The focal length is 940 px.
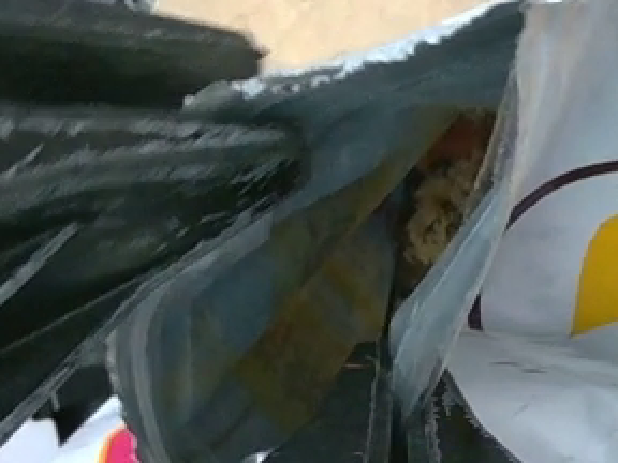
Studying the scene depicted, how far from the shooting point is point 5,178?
0.09 metres

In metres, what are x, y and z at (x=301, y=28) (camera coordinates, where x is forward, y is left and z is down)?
(0.502, 0.003, -0.108)

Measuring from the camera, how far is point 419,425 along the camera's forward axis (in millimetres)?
107

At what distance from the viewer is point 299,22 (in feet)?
1.65

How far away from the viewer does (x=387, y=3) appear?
46.6cm

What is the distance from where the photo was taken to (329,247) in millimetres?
132

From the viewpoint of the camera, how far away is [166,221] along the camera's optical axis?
114mm

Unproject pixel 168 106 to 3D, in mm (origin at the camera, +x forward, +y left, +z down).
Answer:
(128, 18, -17)

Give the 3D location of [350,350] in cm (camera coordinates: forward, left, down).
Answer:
(13.8, -0.6, 1.8)

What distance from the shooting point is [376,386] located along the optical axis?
0.12 m

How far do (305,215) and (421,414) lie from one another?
32 mm

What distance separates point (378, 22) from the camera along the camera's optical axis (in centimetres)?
46.9

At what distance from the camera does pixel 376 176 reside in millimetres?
127
